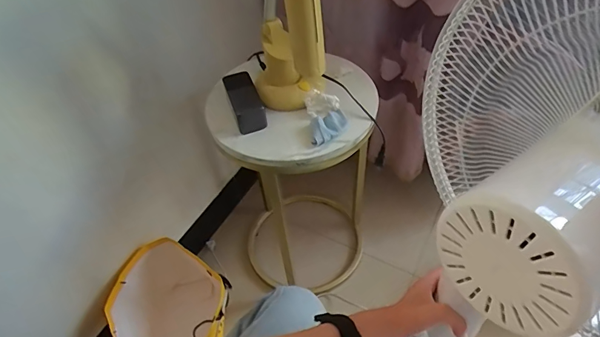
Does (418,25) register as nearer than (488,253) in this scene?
No

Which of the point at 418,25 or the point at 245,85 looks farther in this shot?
the point at 418,25

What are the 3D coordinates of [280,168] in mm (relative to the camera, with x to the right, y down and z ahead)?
(-33, -1, 670)

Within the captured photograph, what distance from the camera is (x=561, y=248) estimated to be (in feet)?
0.707

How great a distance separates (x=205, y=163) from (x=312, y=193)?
0.409 meters

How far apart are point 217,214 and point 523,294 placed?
3.250 ft

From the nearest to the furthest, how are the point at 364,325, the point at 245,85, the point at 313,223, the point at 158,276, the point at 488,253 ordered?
the point at 488,253 < the point at 364,325 < the point at 245,85 < the point at 158,276 < the point at 313,223

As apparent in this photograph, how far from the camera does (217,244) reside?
1151mm

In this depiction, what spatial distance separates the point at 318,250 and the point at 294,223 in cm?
10.6

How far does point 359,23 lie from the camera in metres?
0.958

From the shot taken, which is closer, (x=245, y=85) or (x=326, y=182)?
(x=245, y=85)

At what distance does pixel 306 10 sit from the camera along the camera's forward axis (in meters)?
0.607

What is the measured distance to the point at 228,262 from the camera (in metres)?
1.122

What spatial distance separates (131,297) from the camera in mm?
910

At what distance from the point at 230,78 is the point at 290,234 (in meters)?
0.568

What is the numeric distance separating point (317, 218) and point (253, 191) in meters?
0.216

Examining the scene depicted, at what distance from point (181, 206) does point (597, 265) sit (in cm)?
83.1

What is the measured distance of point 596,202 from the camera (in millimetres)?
257

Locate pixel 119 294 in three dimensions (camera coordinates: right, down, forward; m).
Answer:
(-0.402, 0.280, 0.869)

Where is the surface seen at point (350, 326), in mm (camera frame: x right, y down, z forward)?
(52, 165, 407)

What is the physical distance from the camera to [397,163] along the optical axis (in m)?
1.168

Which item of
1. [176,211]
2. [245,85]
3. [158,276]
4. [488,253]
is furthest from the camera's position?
[158,276]

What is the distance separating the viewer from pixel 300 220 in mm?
1199
